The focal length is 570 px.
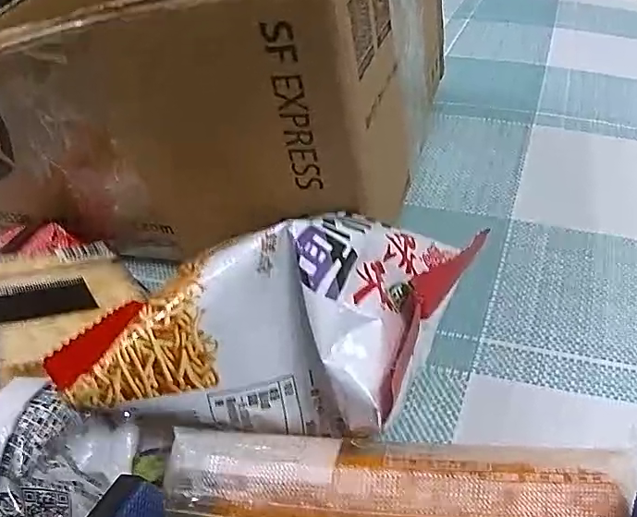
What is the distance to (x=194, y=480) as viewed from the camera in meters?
0.127

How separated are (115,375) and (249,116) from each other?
0.289ft

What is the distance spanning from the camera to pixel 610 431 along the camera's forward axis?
0.493 feet

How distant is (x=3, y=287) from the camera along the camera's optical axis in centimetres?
18.5

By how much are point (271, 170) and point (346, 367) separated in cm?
8.5

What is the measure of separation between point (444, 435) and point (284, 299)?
66 millimetres

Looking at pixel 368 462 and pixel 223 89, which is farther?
pixel 223 89

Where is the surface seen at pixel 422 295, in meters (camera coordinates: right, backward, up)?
(0.029, -0.155, -0.010)

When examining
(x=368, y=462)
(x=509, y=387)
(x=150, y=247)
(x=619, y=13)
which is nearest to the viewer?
(x=368, y=462)

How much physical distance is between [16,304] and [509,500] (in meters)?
0.168

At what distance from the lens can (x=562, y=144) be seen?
0.877ft

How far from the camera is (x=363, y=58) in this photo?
0.547ft

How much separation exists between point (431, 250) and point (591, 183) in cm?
12.1

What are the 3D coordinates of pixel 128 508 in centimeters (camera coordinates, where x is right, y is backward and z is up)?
(-3.7, -9.5, -4.5)

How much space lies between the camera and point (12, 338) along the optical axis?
0.166 metres

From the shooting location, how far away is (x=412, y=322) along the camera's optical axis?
0.139 m

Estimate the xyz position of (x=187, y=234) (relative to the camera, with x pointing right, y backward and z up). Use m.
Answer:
(-0.053, -0.226, 0.010)

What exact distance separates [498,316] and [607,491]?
0.300ft

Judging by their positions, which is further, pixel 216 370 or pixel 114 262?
pixel 114 262

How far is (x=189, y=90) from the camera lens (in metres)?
0.175

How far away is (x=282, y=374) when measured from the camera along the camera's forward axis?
143 mm

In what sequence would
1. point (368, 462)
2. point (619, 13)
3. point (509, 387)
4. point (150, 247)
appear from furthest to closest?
point (619, 13), point (150, 247), point (509, 387), point (368, 462)
